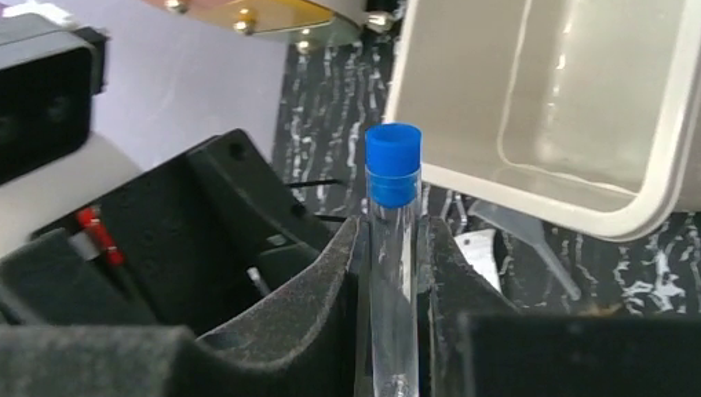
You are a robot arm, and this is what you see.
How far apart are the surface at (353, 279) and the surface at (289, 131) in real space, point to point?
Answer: 74.4 centimetres
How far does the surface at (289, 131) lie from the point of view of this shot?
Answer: 83.7 centimetres
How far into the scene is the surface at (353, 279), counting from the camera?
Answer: 10.6 centimetres
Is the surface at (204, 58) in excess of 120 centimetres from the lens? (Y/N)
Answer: N
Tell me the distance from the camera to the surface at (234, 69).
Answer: 87.3 centimetres
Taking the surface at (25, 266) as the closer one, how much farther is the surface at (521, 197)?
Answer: 14.3 centimetres
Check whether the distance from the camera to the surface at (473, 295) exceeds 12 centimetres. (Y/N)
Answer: N
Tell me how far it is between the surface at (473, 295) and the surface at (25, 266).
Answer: 12.9 centimetres
